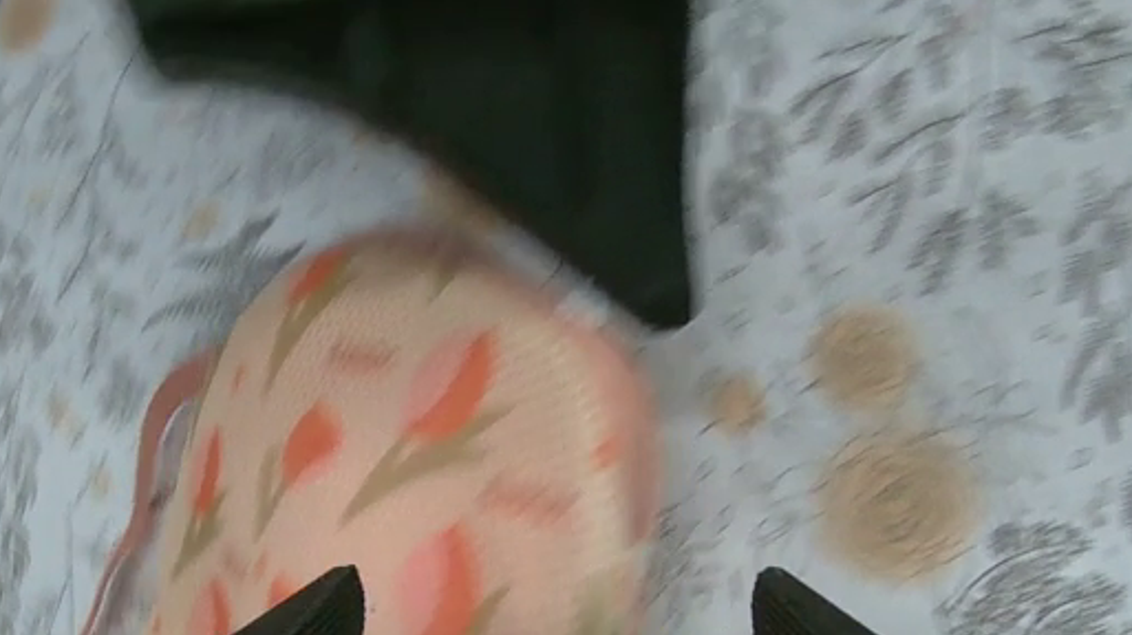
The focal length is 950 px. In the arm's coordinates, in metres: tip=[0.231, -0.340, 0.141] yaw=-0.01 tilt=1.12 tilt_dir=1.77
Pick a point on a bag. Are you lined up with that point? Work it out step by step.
Bag: at (424, 433)
Going straight down, the gripper lands at: (743, 612)
Offset right in the picture ≈ -0.053 m
Offset up in the picture ≈ 0.037 m
Picture right, in the arm's axes = (cos(yaw), sin(yaw)) = (cos(-0.01), sin(-0.01)) = (1.000, -0.010)
Picture up, in the arm's axes = (-sin(yaw), cos(yaw)) = (0.010, 1.000)
Move = offset right × picture right + offset up × picture up = -0.053 × (1.000, -0.010) + 0.037 × (0.010, 1.000) = (-0.053, 0.038) m
Goal = tip + move = (0.231, -0.340) + (-0.053, 0.038) = (0.178, -0.302) m
Distance to move = √((-0.053)² + 0.038²) = 0.065 m
Lined up (within 0.02 m)? 0.065 ≥ 0.02, so no
